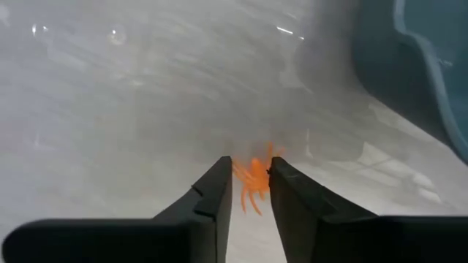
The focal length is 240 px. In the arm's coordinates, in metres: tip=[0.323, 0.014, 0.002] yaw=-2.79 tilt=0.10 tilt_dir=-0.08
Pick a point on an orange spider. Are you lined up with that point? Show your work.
Orange spider: pixel (254, 178)
Spot straight below the gripper: (255, 161)
Offset right in the image ~ 0.000 m
Offset up in the image ~ -0.009 m
Image right, in the arm's axes = (cos(yaw), sin(yaw)) = (cos(-2.79), sin(-2.79)) = (-0.939, -0.344)
Image up, in the arm's axes = (-sin(yaw), cos(yaw)) = (0.344, -0.939)
Move = offset right * image right + offset up * image up = 0.000 * (-0.939, -0.344) + (-0.009) * (0.344, -0.939) = (-0.003, 0.008) m
New position = tip + move = (0.323, 0.014) + (-0.003, 0.008) = (0.320, 0.022) m
Length of the move = sqrt((-0.003)**2 + 0.008**2) = 0.009 m
Lined up (within 0.02 m)? 0.009 < 0.02, so yes
